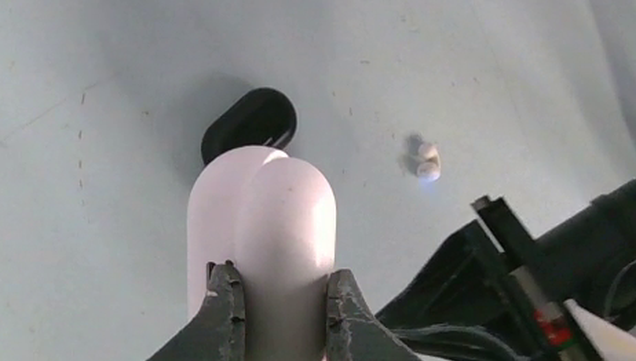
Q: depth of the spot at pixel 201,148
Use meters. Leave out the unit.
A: 0.346
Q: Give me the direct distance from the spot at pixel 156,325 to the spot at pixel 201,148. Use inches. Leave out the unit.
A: 4.2
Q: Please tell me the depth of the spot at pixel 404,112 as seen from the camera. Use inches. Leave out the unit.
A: 17.3
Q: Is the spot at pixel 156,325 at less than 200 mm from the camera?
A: No
